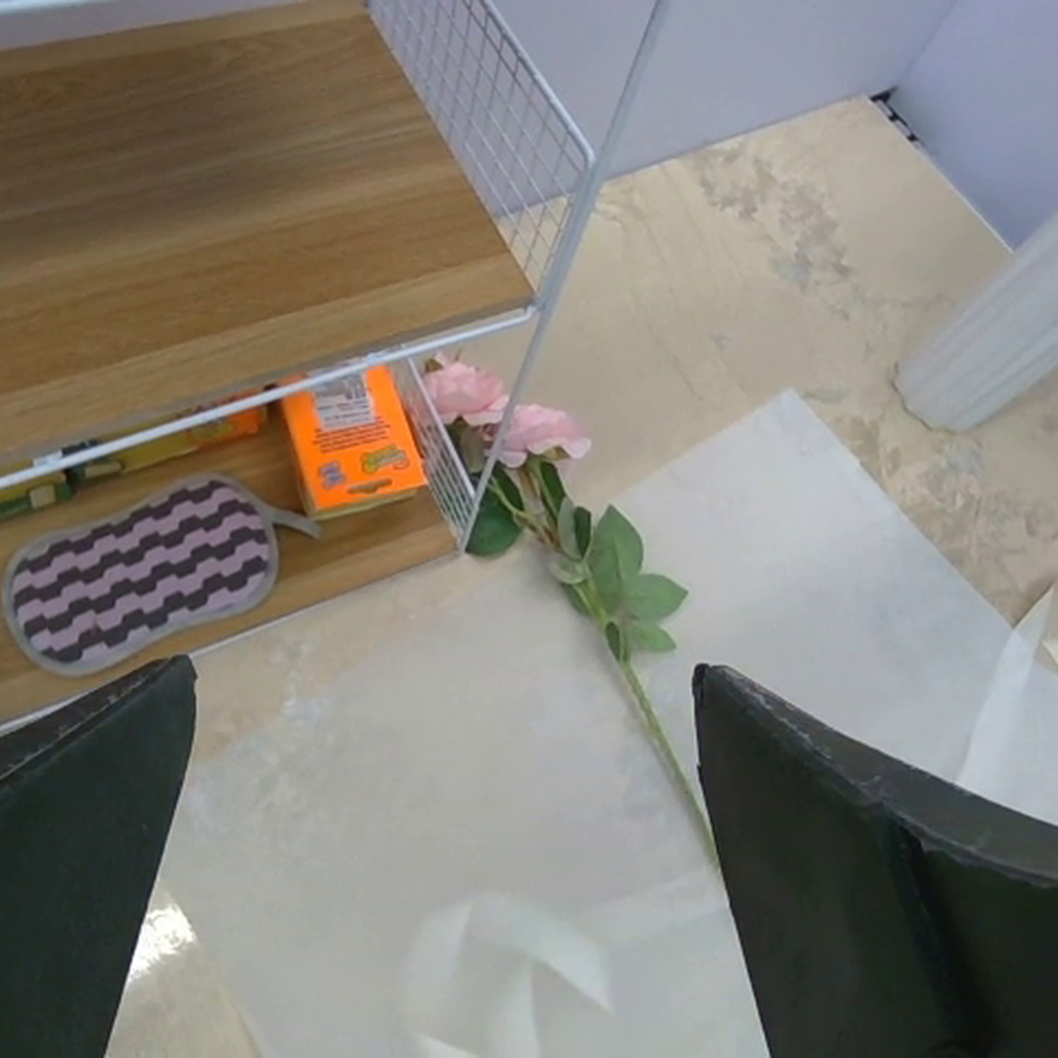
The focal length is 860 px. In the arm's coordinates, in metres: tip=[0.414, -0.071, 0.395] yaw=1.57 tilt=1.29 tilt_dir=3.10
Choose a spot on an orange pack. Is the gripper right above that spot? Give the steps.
Orange pack: pixel (353, 441)
Where the gripper would land: (372, 865)
Offset right in the picture ~ -0.025 m
Offset up in the picture ~ 0.237 m
Picture right, in the arm's axes = (cos(yaw), sin(yaw)) = (cos(1.57), sin(1.57)) = (0.001, 1.000)
Picture up, in the arm's axes = (-sin(yaw), cos(yaw)) = (-1.000, 0.001)
Move = offset right * picture right + offset up * picture up = -0.025 * (0.001, 1.000) + 0.237 * (-1.000, 0.001) = (-0.237, -0.025) m
Goal = tip + move = (0.414, -0.071) + (-0.237, -0.025) = (0.177, -0.096) m
Distance to move = sqrt((-0.237)**2 + (-0.025)**2) = 0.238 m
Lined up (within 0.02 m)? 0.238 >= 0.02, so no
